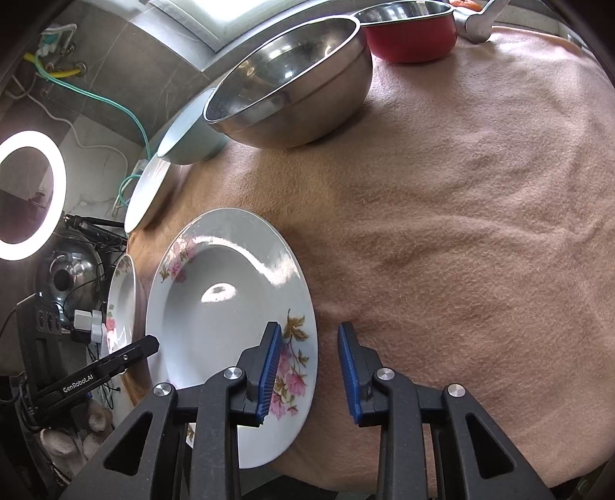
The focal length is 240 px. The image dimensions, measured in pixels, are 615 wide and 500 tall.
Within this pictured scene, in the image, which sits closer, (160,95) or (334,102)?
(334,102)

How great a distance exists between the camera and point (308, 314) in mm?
117

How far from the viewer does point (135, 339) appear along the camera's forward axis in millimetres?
218

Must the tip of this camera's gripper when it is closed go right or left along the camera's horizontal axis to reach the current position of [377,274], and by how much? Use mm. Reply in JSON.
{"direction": "right", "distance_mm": 37}

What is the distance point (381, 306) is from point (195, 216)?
0.217 m

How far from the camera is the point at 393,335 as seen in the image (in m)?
0.115

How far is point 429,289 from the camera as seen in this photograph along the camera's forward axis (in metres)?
0.111

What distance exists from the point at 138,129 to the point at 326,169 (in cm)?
68.0

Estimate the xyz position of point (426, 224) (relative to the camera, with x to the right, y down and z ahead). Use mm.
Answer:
(66, -24, 119)

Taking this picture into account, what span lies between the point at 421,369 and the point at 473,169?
0.119m

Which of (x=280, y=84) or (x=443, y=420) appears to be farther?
(x=280, y=84)

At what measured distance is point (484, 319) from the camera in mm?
92

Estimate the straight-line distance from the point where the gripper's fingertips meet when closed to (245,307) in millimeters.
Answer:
58

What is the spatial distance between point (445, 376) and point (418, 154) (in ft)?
0.433

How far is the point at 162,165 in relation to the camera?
347 mm

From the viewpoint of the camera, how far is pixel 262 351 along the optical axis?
0.094m

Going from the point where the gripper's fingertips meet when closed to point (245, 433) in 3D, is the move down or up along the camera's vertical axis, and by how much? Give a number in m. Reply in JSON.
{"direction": "down", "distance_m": 0.075}

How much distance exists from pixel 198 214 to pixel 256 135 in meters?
0.133

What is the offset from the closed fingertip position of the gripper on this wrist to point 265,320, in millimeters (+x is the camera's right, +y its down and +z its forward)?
(-30, -2, 21)

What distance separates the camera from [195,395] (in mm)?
68

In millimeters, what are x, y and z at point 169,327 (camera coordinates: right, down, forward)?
(-136, 58, 199)

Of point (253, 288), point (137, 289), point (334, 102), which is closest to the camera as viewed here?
point (334, 102)

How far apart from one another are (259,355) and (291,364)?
0.032 metres

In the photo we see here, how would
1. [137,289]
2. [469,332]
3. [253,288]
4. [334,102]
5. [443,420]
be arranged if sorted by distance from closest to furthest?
[443,420]
[469,332]
[334,102]
[253,288]
[137,289]

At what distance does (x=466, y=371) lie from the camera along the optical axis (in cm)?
9.0

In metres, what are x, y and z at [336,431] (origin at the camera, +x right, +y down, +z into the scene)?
(0.016, 0.095, 0.114)

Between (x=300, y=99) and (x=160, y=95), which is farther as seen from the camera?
(x=160, y=95)
